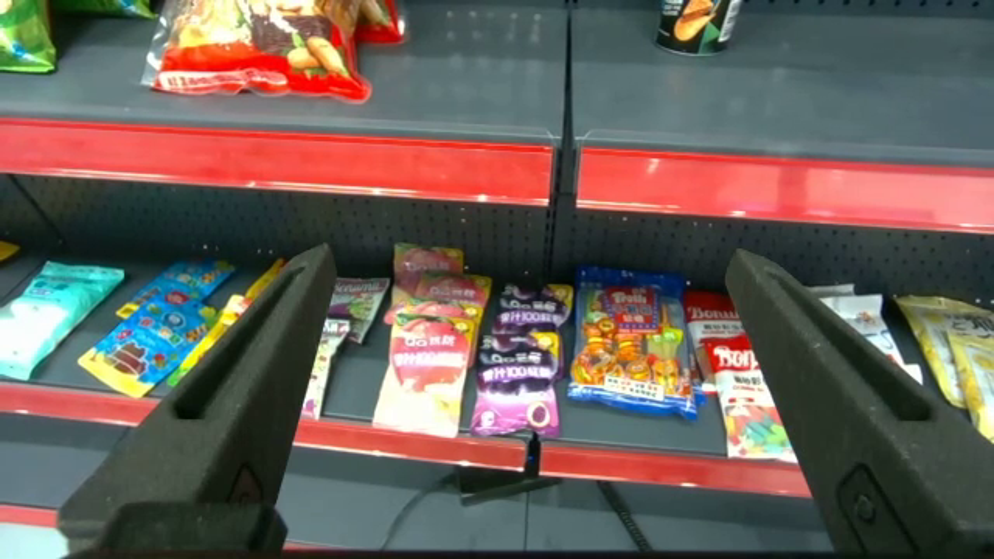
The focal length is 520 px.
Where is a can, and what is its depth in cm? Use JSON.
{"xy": [681, 33], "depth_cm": 44.4}
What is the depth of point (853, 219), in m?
0.34
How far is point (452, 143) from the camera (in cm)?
34.4
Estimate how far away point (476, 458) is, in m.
0.63
